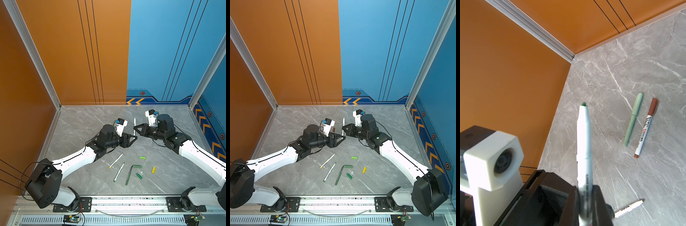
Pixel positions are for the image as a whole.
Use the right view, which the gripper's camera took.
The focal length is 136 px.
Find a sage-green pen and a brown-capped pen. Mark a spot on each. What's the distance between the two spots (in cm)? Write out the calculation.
Sage-green pen: pixel (633, 120), depth ≈ 35.3 cm
Brown-capped pen: pixel (646, 127), depth ≈ 32.2 cm
Difference in the image plane ≈ 2.5 cm
Depth difference = 35.3 - 32.2 = 3.1 cm
Distance = √(difference in the image plane² + depth difference²) = √(2.5² + 3.1²) = 4.0 cm
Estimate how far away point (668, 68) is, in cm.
33.4
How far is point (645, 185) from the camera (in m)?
0.291
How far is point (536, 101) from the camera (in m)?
0.698
